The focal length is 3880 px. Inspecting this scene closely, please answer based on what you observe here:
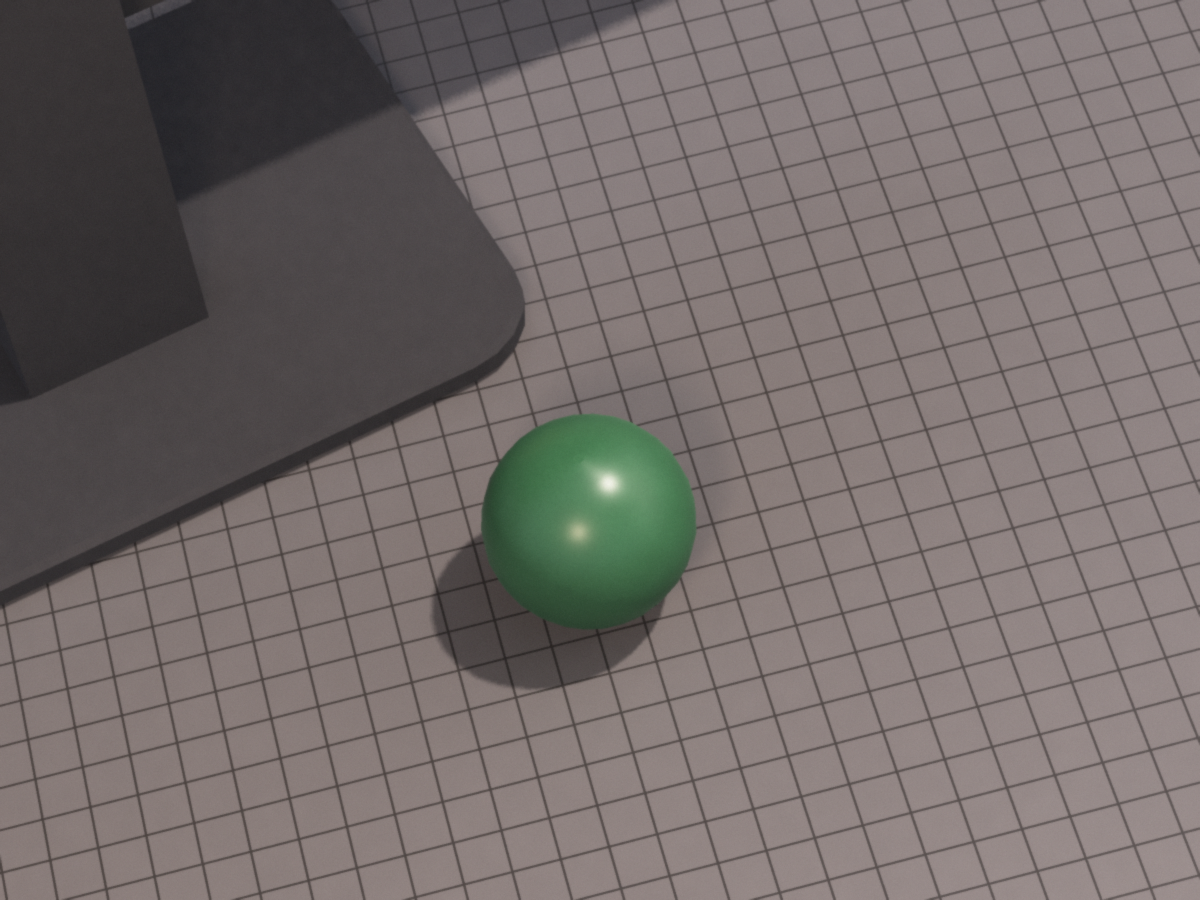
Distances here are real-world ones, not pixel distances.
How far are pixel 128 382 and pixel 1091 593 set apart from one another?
275mm

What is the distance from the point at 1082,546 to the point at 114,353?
0.276 m

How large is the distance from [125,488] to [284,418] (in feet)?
0.157

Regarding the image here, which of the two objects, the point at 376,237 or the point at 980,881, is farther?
the point at 376,237

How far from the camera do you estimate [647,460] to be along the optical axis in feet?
3.292

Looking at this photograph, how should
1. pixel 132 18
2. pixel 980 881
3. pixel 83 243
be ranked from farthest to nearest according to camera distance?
pixel 132 18, pixel 83 243, pixel 980 881

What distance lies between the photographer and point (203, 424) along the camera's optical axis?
1.075 meters

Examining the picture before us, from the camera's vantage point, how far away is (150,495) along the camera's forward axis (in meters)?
1.062

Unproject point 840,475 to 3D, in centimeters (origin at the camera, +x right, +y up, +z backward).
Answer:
(6.6, -0.7, -105.7)

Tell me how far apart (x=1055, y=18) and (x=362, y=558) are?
0.270 m

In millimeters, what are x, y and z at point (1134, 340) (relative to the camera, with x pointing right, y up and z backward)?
(148, 30, -1075)

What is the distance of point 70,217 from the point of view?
3.413 ft

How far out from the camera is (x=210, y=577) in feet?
3.467

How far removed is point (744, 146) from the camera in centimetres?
112.9

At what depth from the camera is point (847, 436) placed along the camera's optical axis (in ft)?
3.493

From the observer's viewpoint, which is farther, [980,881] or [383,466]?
[383,466]

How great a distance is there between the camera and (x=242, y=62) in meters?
1.153
